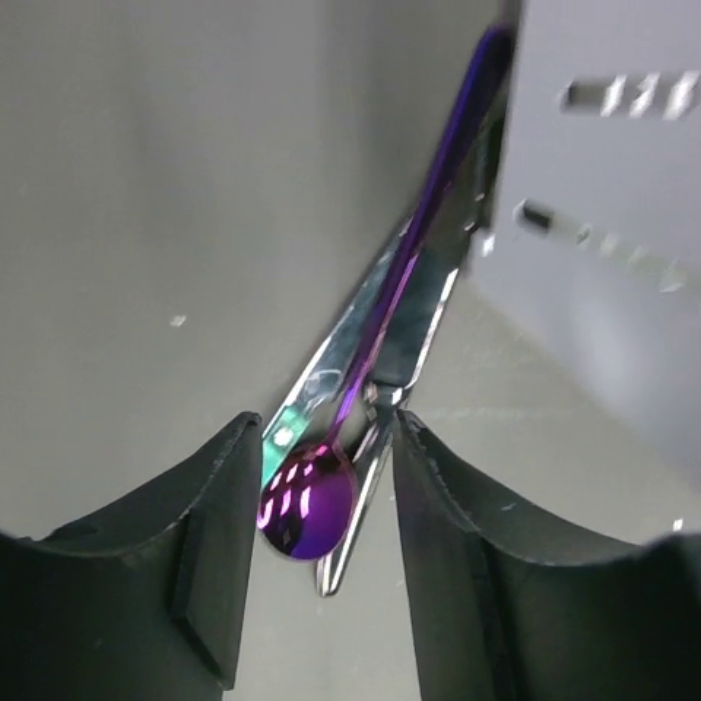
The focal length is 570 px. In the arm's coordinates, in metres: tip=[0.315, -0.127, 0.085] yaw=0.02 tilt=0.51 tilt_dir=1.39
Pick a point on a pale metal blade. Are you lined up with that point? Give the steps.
Pale metal blade: pixel (422, 314)
Going straight down, the gripper lands at: (306, 335)
Offset right in the image: about 0.043 m
Offset up in the image: about 0.007 m
Image right, in the arm's axes = (cos(yaw), sin(yaw)) = (cos(0.02), sin(0.02)) = (1.000, 0.020)
Image up, in the arm's axes = (-sin(yaw), cos(yaw)) = (-0.020, 1.000)
Move = offset right * image right + offset up * image up = 0.043 * (1.000, 0.020) + 0.007 * (-0.020, 1.000) = (0.043, 0.008) m
Target = tip + move = (0.315, -0.127) + (0.043, 0.008) = (0.358, -0.119) m
Length of the move = sqrt(0.043^2 + 0.008^2) = 0.044 m
Lined up (within 0.02 m)? 0.044 >= 0.02, so no
